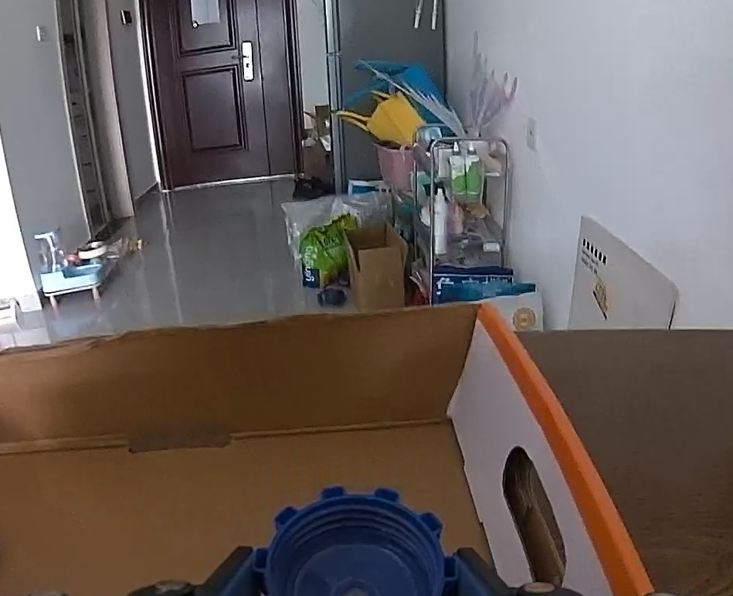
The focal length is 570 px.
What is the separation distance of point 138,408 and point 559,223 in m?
1.320

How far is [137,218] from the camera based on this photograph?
148.14 inches

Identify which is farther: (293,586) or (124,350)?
(124,350)

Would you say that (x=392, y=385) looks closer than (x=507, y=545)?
No

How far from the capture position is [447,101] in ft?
8.480

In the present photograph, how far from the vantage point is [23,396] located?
0.896 ft

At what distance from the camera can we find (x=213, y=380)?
28.0 centimetres

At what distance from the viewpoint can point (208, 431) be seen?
29.2cm

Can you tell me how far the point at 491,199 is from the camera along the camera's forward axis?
1754 millimetres

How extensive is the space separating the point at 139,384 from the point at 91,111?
368.0cm

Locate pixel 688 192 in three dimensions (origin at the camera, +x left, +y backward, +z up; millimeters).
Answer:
(-530, -847, 201)

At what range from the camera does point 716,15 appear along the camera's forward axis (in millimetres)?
693

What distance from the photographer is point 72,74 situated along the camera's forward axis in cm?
292.7

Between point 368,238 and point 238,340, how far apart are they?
2.012 meters

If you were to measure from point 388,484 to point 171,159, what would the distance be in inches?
178.69

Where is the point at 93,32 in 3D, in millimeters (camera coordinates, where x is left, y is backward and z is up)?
(1732, -3215, 1848)

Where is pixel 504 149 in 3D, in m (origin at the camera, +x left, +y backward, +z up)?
(-0.426, -1.737, 0.478)

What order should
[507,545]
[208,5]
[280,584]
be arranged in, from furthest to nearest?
[208,5] > [507,545] > [280,584]

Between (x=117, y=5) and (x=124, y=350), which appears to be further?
(x=117, y=5)

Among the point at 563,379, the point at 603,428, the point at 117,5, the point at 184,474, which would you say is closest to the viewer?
the point at 184,474

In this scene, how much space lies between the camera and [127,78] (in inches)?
144.71

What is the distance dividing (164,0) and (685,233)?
13.867ft

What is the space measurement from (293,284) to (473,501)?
2303mm
